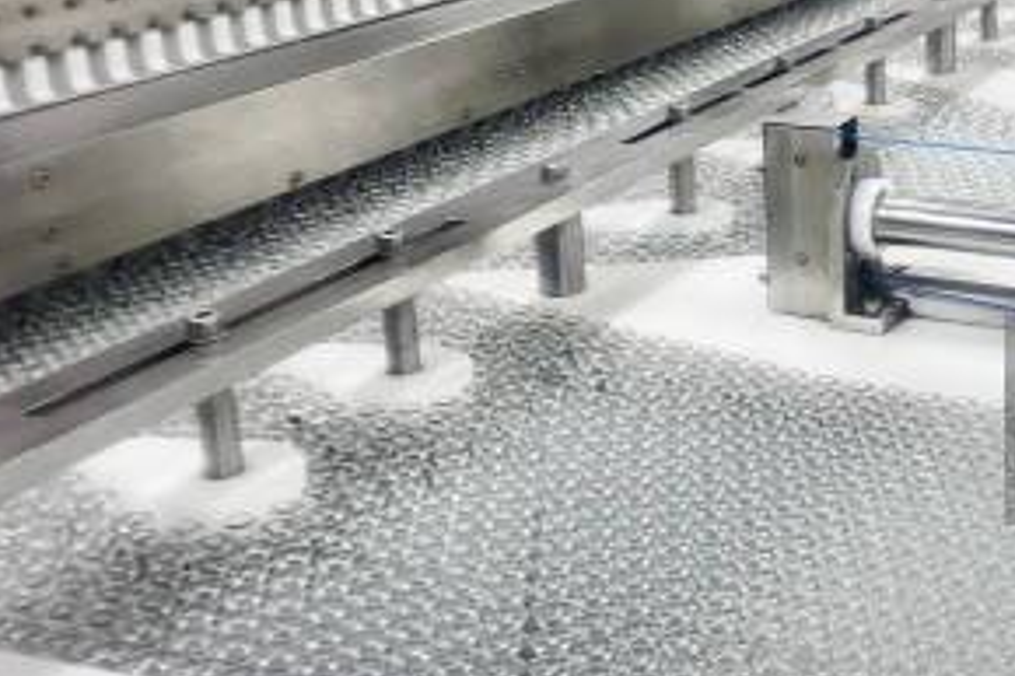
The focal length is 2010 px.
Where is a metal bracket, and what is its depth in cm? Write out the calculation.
Position in the image: (817, 222)
Opposite edges: (803, 120), (831, 320)
Span in the image = sqrt((831 - 803)^2 + (320 - 120)^2) = 202 px
Real span: about 11.8 cm
Depth = focal length * real span / span in the image = 2010 * 11.8 / 202 = 117.4 cm
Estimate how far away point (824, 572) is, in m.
0.94
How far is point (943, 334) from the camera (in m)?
1.17
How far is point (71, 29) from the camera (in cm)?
134.7
